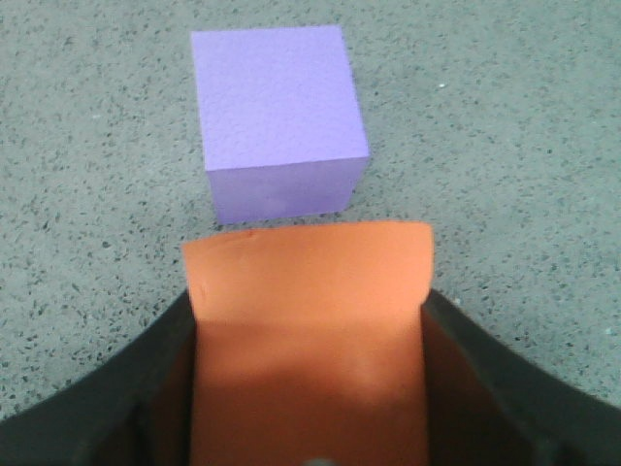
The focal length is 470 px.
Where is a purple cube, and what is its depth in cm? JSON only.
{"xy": [285, 148], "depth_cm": 17.3}
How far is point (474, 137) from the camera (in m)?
0.254
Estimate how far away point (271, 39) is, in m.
0.190
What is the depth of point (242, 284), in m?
0.101
